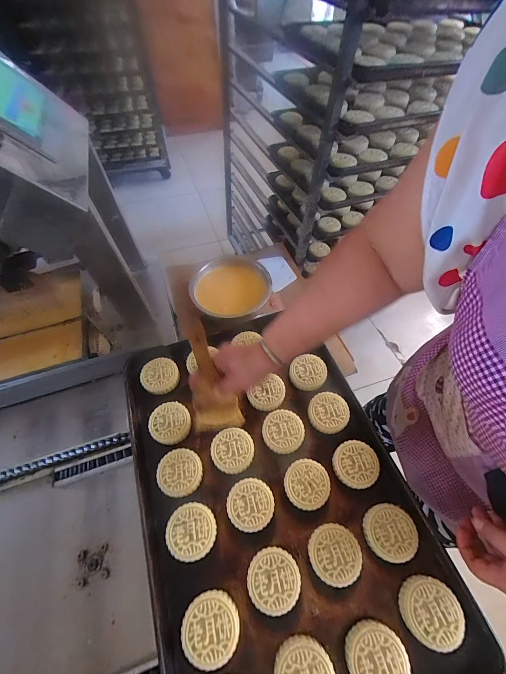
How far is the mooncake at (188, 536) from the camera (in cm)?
42.6
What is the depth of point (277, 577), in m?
0.384
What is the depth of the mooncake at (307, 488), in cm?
45.7
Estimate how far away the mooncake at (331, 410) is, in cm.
51.7
